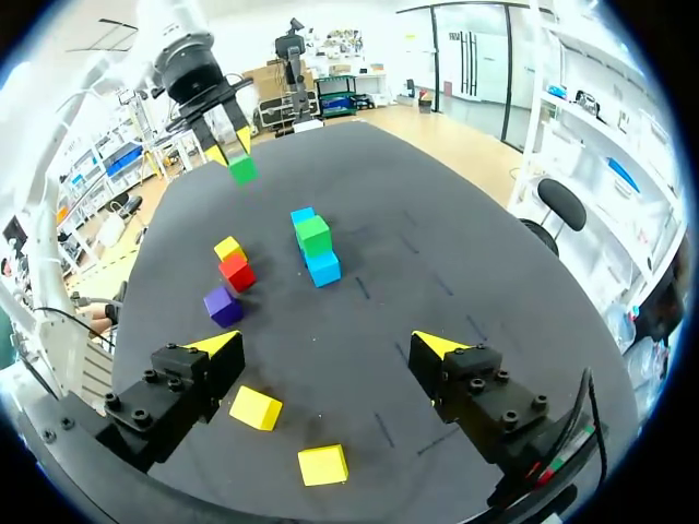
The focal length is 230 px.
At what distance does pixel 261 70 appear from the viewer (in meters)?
2.56

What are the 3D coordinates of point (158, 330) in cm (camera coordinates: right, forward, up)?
(-23.5, 23.1, -10.2)

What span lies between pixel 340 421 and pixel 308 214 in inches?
9.65

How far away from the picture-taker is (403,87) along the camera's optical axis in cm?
377.8

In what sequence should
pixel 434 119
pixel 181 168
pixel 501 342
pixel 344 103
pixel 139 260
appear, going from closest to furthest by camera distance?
pixel 501 342 → pixel 139 260 → pixel 181 168 → pixel 434 119 → pixel 344 103

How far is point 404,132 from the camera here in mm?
2650

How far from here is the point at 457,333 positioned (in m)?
0.20

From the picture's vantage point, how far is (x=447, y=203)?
33.9 centimetres

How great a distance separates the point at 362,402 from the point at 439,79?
481.1cm

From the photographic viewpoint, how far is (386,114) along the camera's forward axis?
3.39 meters

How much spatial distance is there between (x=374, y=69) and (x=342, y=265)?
4782mm

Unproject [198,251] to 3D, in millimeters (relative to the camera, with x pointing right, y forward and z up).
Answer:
(-219, 327, 4)

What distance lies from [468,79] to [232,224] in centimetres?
410.6

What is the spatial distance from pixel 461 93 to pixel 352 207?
413.9cm

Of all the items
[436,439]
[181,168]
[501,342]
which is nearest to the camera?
[436,439]

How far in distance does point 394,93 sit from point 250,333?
16.884 feet

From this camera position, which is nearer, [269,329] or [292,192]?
[269,329]

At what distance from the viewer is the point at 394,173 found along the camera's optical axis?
41.8 centimetres

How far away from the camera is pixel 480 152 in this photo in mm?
2162

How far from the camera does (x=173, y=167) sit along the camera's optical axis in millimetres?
2965

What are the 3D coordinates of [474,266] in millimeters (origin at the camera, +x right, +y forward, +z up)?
(174, 250, -16)

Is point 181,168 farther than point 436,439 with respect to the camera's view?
Yes
